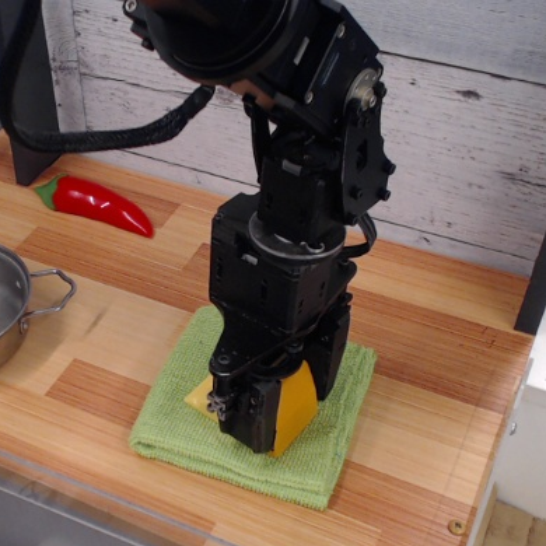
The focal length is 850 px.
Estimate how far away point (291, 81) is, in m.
0.278
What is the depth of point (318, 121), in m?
0.290
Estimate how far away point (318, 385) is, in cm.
43.0
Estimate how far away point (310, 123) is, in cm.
30.0
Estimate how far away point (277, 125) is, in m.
0.344
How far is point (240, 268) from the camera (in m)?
0.367
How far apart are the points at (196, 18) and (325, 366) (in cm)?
23.1
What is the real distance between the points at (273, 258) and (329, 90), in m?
0.084
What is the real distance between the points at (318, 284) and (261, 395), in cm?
5.4
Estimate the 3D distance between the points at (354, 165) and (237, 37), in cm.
9.9
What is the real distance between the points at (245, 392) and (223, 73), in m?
0.162
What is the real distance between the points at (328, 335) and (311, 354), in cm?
2.1
